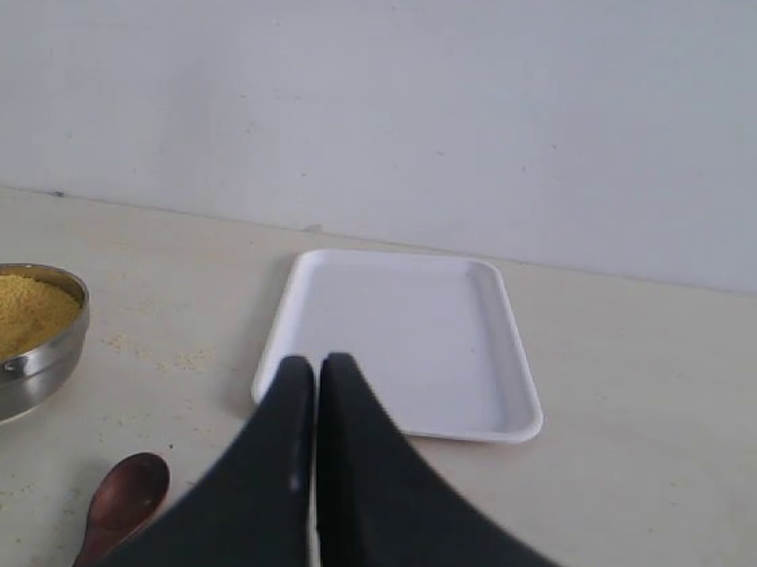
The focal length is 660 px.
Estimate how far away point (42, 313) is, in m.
0.48
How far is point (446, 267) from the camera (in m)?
0.66
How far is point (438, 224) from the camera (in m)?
0.70
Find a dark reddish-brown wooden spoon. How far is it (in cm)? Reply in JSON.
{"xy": [130, 494], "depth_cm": 37.6}
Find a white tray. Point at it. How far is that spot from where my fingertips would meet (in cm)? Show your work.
Where the fingertips would meet: at (319, 402), depth: about 12.0 cm
White tray: at (425, 320), depth: about 57.1 cm
Ahead = object depth - fingertip depth = 57.1 - 12.0 = 45.1 cm
Right of the fingertips: about 8.9 cm
Down from the fingertips: about 5.0 cm
Total distance = sqrt(ahead^2 + right^2 + down^2) = sqrt(45.1^2 + 8.9^2 + 5.0^2) = 46.2 cm
